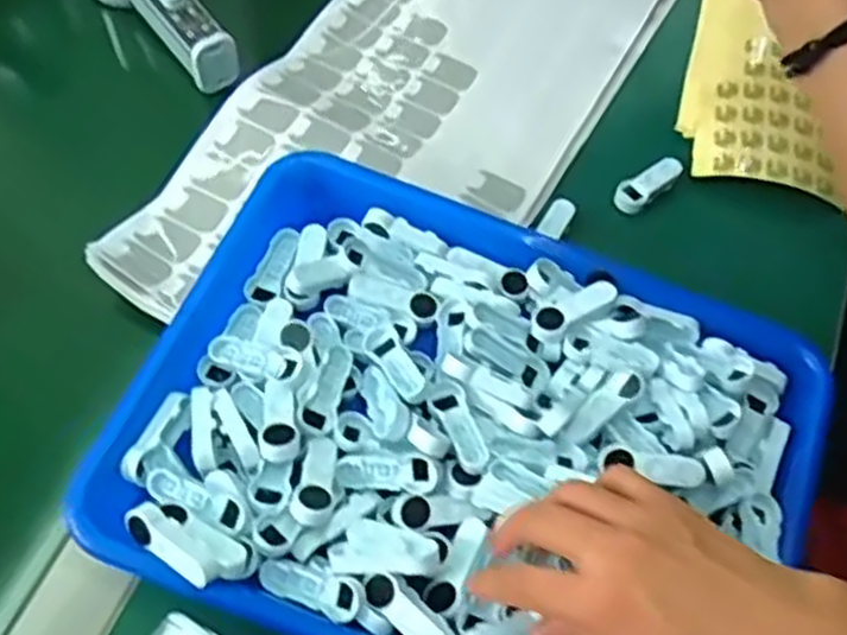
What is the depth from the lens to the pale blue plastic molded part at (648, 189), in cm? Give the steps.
Opposite edges: (614, 207), (681, 162)
True size parallel to the image plane ≈ 5.1 cm
Apparent size = sqrt((681 - 614)^2 + (207 - 162)^2) = 81 px
Focal length ≈ 850 px
Depth = focal length * true size / apparent size = 850 * 5.1 / 81 = 53.5 cm
